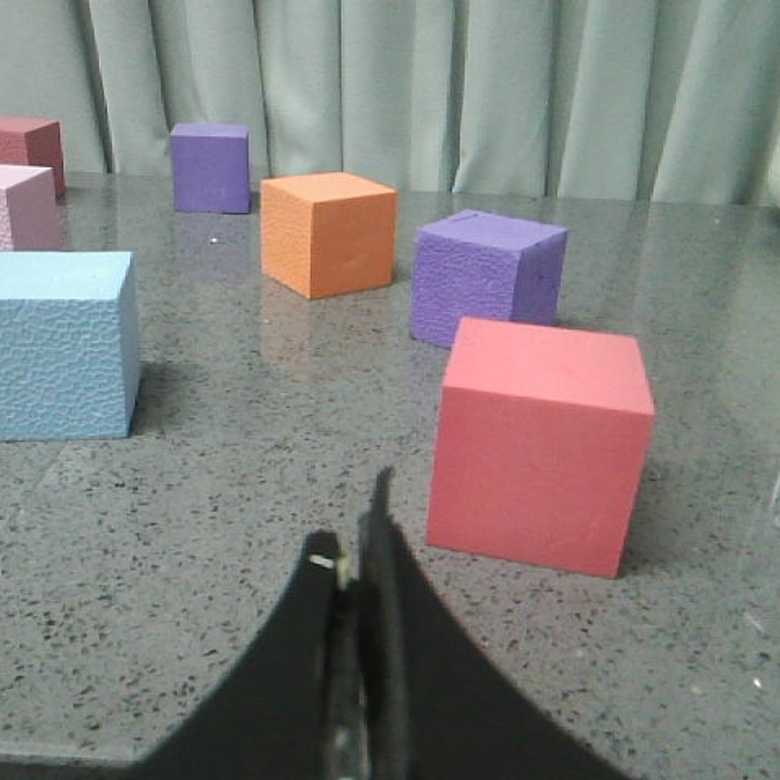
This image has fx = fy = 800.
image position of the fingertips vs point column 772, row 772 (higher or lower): Higher.
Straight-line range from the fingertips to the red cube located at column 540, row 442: 13.6 cm.
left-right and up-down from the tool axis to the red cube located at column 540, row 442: Right by 5.6 cm; down by 3.3 cm.
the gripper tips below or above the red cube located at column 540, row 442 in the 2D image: Below.
